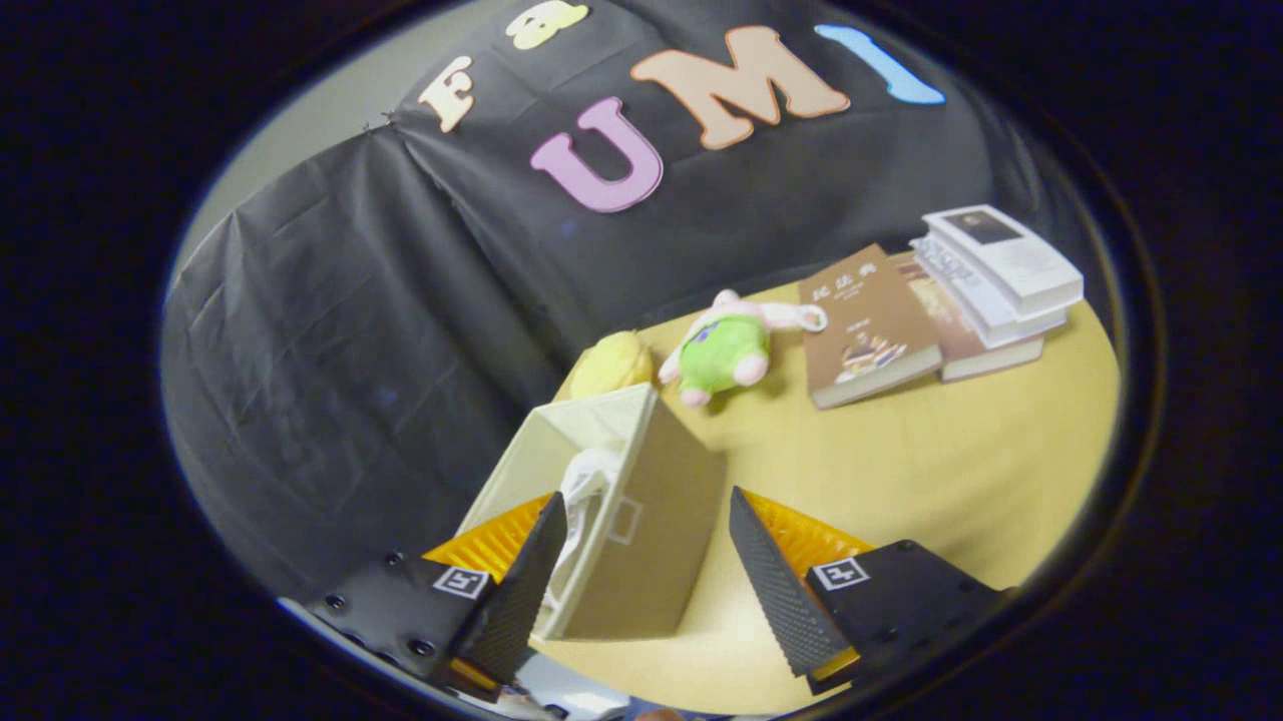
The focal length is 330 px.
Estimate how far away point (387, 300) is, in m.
0.646
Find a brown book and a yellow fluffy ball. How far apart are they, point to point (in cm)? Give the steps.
Brown book: at (875, 348), depth ≈ 30.2 cm
Yellow fluffy ball: at (616, 367), depth ≈ 53.9 cm
Offset across the image ≈ 30.4 cm
Depth offset = 53.9 - 30.2 = 23.7 cm
Distance = √(offset across the image² + depth offset²) = √(30.4² + 23.7²) = 38.5 cm
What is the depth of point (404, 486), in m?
0.616
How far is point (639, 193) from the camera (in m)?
0.669
